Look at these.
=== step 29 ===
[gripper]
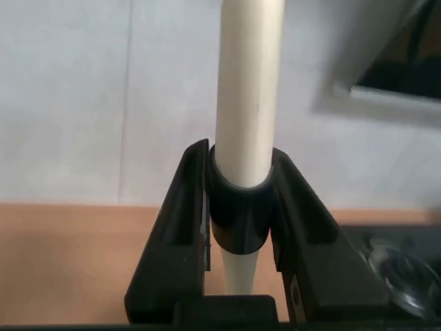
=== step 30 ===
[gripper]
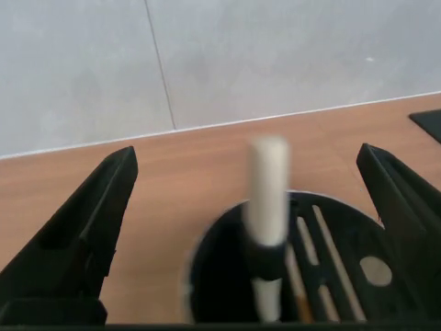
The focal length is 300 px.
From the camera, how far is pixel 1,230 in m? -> 0.473 m
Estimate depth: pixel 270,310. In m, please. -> 0.175 m
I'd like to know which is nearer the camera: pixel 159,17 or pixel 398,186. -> pixel 398,186
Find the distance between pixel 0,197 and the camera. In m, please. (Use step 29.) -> 0.644 m
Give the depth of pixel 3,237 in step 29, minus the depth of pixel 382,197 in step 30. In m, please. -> 0.459 m
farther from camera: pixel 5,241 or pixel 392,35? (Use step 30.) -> pixel 392,35
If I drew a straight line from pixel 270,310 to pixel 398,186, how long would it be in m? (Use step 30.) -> 0.117 m
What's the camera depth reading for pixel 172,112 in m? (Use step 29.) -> 0.641 m
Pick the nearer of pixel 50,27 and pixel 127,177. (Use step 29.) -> pixel 50,27
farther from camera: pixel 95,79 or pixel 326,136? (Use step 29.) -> pixel 326,136
